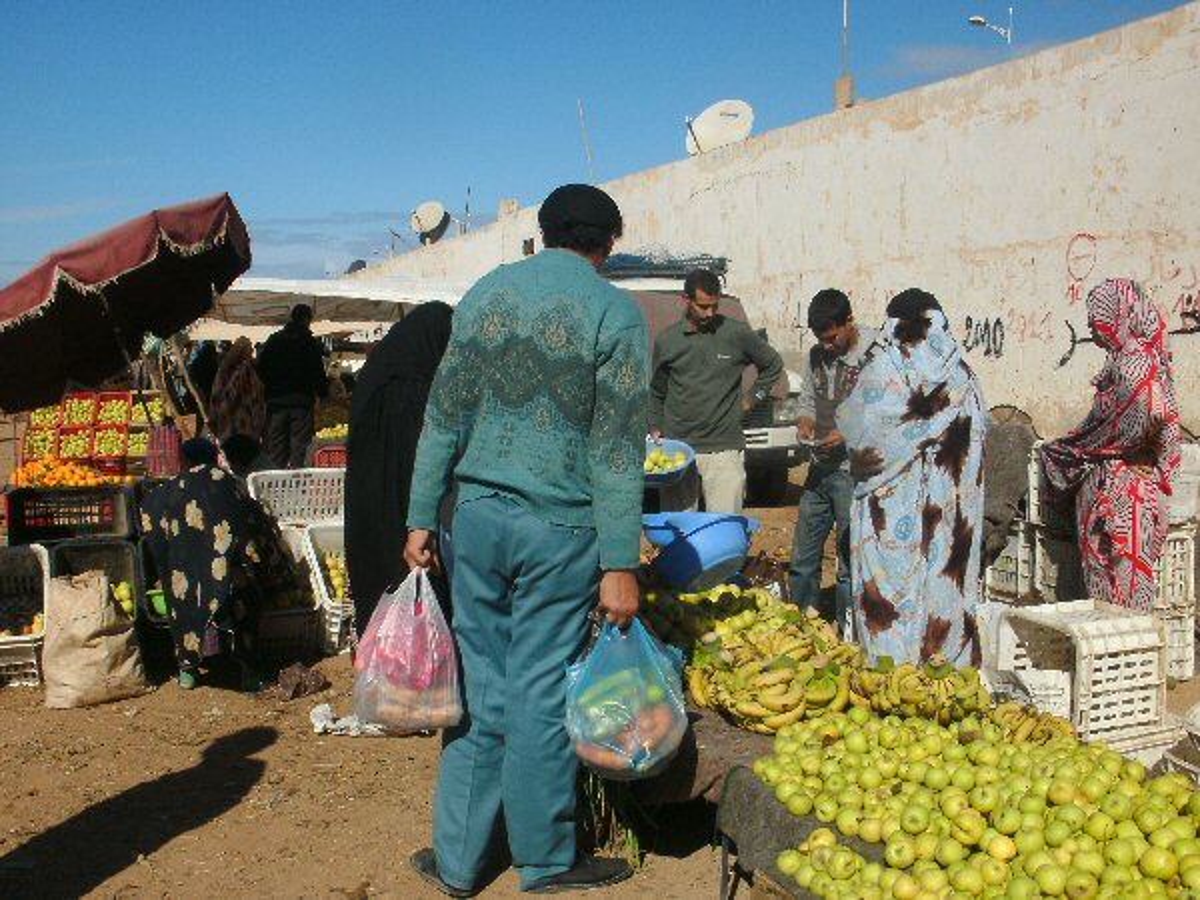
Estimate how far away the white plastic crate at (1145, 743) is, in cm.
506.6
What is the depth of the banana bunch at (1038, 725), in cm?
402.0
